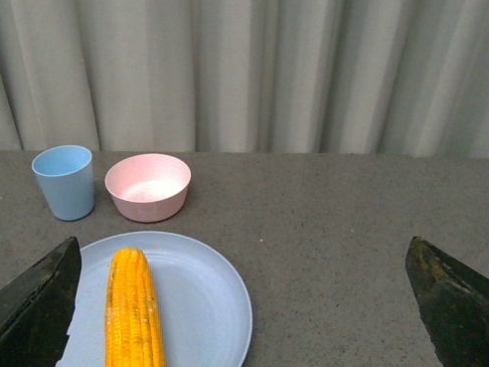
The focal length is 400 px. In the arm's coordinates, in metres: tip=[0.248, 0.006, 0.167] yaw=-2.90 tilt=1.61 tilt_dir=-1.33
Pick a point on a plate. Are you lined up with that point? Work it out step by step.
Plate: at (201, 291)
Spot straight below the gripper: below the image
Offset right in the image: about -0.018 m
Offset up in the image: about 0.233 m
Image right, in the arm's axes = (cos(yaw), sin(yaw)) = (cos(-2.90), sin(-2.90)) = (-0.971, -0.239)
Image up, in the arm's axes = (-sin(yaw), cos(yaw)) = (0.239, -0.971)
Move = offset right * image right + offset up * image up = -0.018 * (-0.971, -0.239) + 0.233 * (0.239, -0.971) = (0.073, -0.222) m
New position = tip + move = (0.248, 0.006) + (0.073, -0.222) = (0.321, -0.216) m
Distance to move = sqrt(0.073^2 + (-0.222)^2) = 0.234 m
Lined up (within 0.02 m)? 0.234 >= 0.02, so no
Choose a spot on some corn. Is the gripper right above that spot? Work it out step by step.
Corn: at (135, 357)
Spot straight below the gripper: below the image
Offset right in the image: about -0.069 m
Offset up in the image: about 0.127 m
Image right, in the arm's axes = (cos(yaw), sin(yaw)) = (cos(-2.90), sin(-2.90)) = (-0.971, -0.239)
Image up, in the arm's axes = (-sin(yaw), cos(yaw)) = (0.239, -0.971)
Move = offset right * image right + offset up * image up = -0.069 * (-0.971, -0.239) + 0.127 * (0.239, -0.971) = (0.097, -0.107) m
New position = tip + move = (0.248, 0.006) + (0.097, -0.107) = (0.345, -0.101) m
Distance to move = sqrt(0.097^2 + (-0.107)^2) = 0.144 m
Lined up (within 0.02 m)? 0.144 >= 0.02, so no
